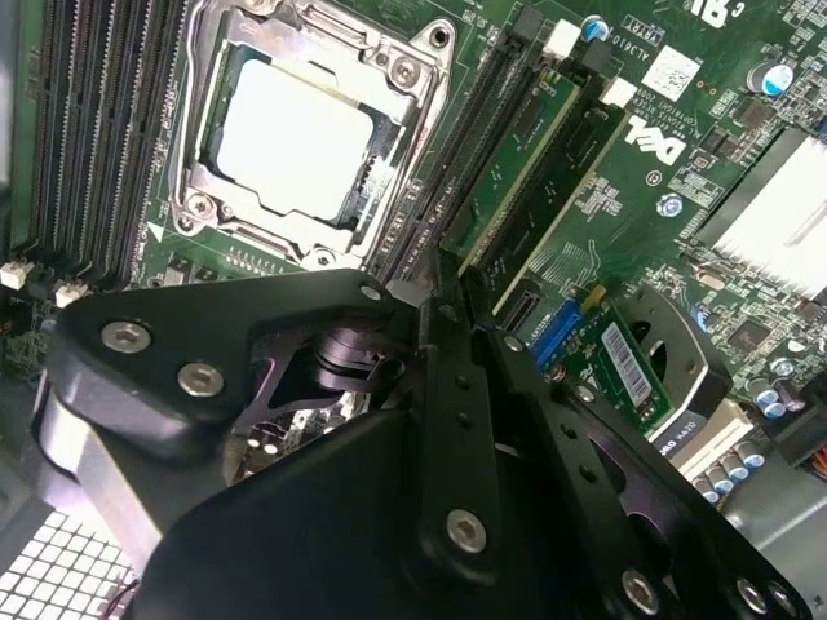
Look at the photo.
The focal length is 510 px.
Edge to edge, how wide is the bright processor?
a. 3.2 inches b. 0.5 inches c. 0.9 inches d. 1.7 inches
d
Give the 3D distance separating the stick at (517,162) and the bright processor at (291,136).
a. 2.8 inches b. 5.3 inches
a
